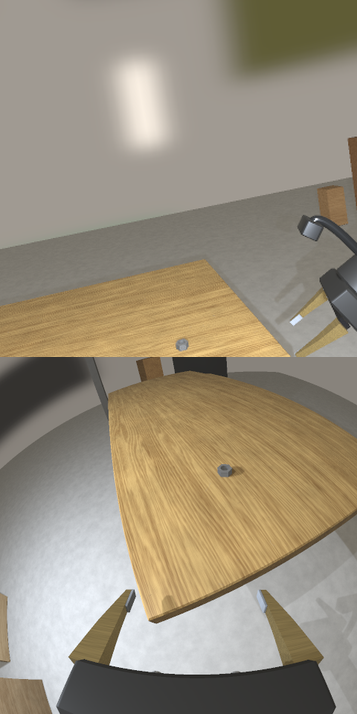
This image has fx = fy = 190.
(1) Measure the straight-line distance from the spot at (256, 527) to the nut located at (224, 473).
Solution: 98 millimetres.
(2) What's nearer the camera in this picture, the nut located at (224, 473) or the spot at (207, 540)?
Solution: The spot at (207, 540).
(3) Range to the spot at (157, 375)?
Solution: 1643 millimetres.
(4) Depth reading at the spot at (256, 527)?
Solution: 207 millimetres.
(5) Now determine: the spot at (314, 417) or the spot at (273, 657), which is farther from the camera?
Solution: The spot at (273, 657).
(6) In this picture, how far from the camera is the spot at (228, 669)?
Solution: 589 millimetres.
